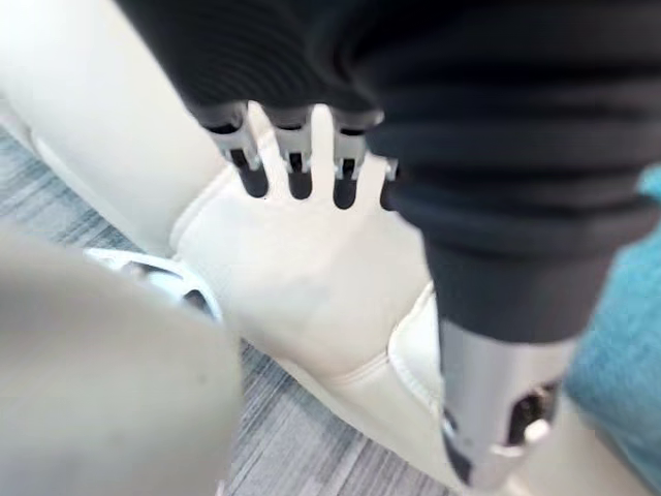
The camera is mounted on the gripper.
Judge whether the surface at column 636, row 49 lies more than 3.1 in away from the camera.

no

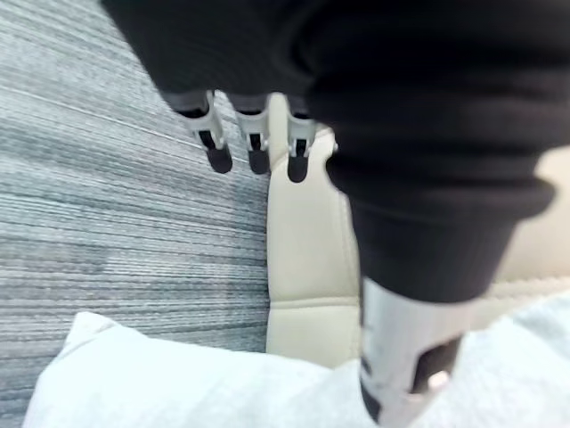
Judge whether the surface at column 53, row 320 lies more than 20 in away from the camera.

no

